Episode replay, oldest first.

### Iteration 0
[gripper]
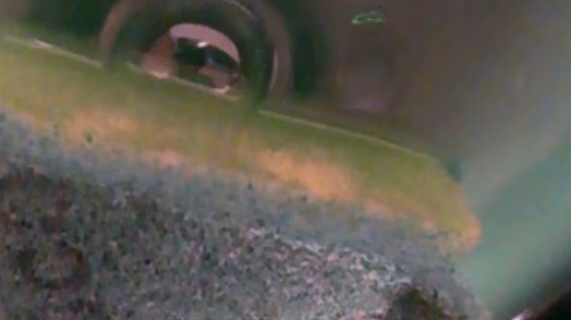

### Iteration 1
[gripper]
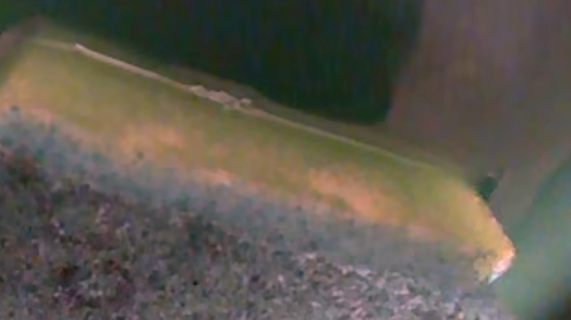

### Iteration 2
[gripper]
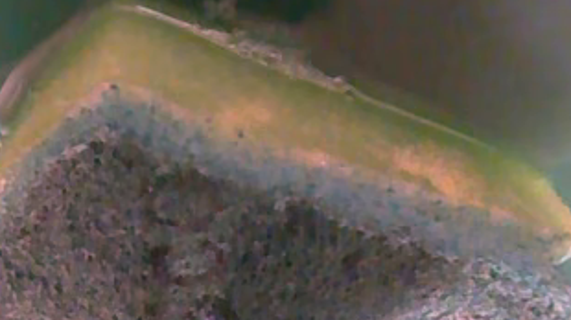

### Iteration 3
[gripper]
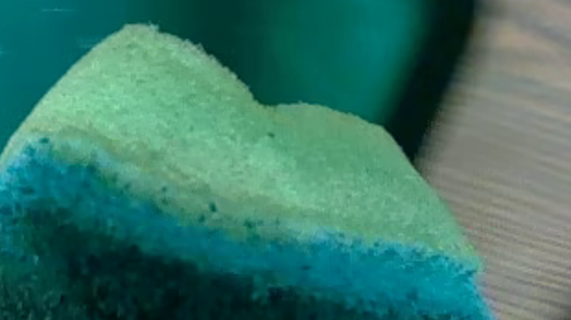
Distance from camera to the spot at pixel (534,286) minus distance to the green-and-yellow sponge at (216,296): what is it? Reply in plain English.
My estimate is 19.3 centimeters.
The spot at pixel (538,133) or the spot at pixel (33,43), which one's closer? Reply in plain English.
The spot at pixel (33,43) is the nearer one.
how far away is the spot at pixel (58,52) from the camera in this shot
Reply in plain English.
About 20.8 centimeters from the camera.
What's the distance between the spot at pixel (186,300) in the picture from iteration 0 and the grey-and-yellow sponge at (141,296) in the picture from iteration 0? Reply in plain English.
I'd say 0.5 centimeters.
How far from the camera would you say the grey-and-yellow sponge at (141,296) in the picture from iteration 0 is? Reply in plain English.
About 6.7 centimeters.
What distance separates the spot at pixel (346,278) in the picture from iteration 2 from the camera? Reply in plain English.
About 7.3 centimeters from the camera.
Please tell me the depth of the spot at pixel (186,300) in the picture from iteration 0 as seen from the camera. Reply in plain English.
About 6.9 centimeters from the camera.
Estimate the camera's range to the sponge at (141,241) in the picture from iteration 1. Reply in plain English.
It's roughly 5.7 centimeters from the lens.
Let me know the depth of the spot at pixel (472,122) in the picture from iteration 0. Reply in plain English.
It's 9.4 centimeters away.
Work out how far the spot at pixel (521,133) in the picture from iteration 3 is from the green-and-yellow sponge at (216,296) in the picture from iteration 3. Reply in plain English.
They're about 20.9 centimeters apart.
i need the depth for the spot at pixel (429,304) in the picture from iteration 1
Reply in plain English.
That's 6.9 centimeters.
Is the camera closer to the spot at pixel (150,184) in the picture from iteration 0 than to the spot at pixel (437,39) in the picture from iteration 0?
Yes.
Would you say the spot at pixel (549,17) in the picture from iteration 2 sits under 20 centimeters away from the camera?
Yes.
